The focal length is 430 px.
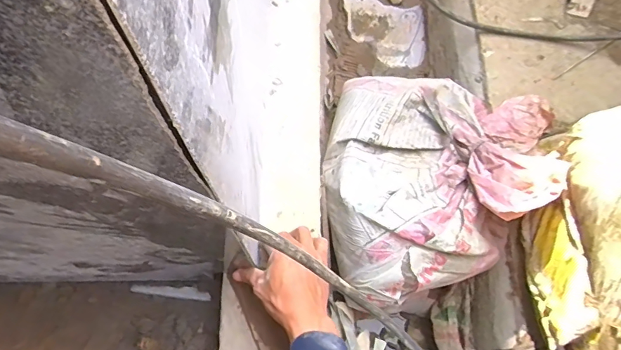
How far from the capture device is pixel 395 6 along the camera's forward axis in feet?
3.233

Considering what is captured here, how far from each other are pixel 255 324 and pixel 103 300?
252 mm

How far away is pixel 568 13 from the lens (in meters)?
0.792

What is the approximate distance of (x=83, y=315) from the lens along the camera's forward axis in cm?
62.5

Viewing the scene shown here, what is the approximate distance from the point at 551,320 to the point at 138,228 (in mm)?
503

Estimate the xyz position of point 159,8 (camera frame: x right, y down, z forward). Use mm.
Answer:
(-56, -61, 159)

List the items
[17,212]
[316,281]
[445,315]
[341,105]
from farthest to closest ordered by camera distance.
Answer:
1. [341,105]
2. [445,315]
3. [316,281]
4. [17,212]

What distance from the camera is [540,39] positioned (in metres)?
0.775

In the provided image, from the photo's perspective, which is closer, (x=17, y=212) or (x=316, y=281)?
(x=17, y=212)

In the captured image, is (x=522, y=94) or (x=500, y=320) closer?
(x=500, y=320)

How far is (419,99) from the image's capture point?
72.1cm

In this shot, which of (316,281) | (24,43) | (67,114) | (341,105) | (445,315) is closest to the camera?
(24,43)

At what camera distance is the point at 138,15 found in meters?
0.137

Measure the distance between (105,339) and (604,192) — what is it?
68.6 centimetres

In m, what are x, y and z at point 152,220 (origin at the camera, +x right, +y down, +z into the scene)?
(-0.123, 0.035, 0.335)

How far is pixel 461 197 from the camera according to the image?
66.0cm

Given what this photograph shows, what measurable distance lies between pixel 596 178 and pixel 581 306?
15.7cm

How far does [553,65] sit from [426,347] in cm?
53.7

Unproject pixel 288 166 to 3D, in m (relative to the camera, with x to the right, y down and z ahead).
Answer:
(-0.034, -0.013, 0.653)

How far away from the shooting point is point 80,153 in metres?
0.121

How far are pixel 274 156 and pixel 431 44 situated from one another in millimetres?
476

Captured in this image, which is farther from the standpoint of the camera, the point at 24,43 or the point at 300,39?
the point at 300,39

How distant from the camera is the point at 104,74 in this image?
0.153 m
